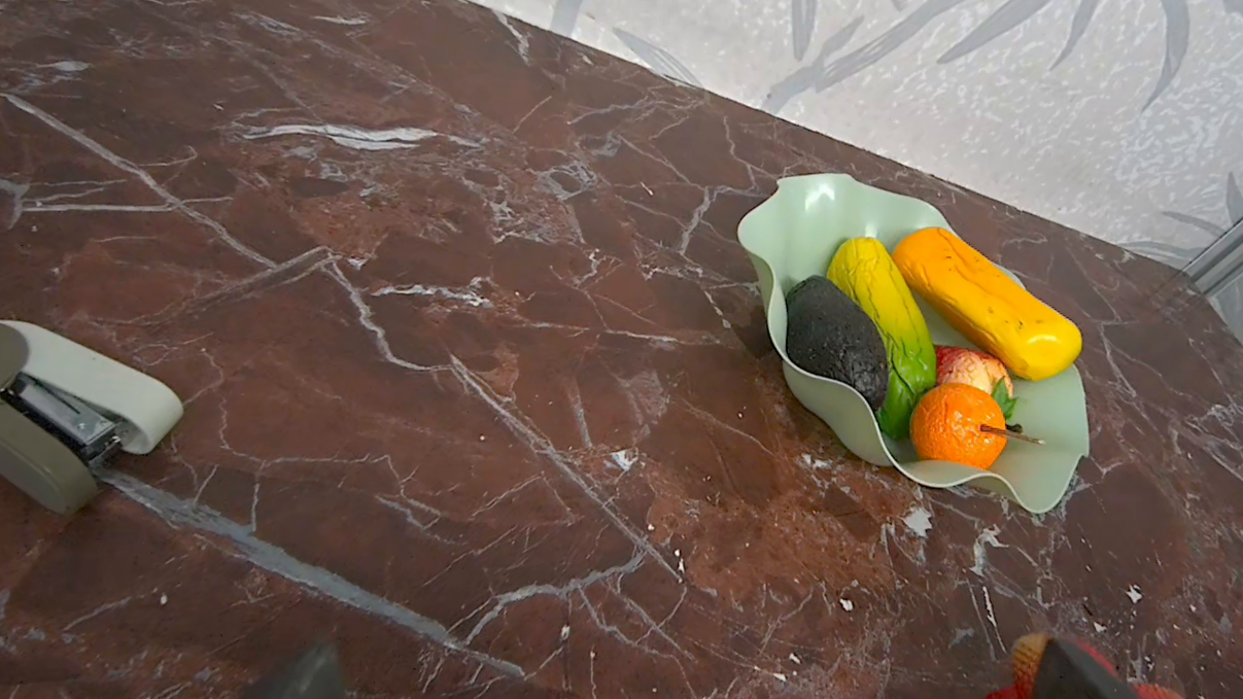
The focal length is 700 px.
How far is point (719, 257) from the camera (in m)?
0.461
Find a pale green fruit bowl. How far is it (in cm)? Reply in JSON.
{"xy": [824, 209], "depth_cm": 46.1}
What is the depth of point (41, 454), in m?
0.211
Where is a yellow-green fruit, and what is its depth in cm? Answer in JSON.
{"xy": [865, 274], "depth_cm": 43.0}
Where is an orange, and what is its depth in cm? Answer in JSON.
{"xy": [947, 420], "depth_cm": 36.6}
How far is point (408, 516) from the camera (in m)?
0.271
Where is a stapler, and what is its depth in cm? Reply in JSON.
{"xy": [27, 398], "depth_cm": 22.2}
